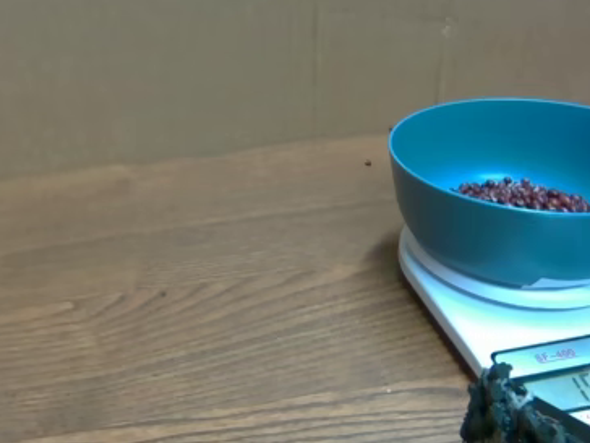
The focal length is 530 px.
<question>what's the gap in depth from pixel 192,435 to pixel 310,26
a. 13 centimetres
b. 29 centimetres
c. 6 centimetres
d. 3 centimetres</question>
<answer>b.</answer>
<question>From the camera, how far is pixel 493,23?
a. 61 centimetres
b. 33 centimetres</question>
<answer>a.</answer>
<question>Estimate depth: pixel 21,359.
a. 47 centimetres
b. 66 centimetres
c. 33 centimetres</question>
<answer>c.</answer>
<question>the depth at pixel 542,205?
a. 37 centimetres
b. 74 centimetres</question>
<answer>a.</answer>
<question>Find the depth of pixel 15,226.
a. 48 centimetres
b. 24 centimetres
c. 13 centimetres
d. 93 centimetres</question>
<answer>a.</answer>
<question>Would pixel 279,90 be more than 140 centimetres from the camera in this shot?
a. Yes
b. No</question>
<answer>b.</answer>
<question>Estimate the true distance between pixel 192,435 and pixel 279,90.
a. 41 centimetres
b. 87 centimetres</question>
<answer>a.</answer>
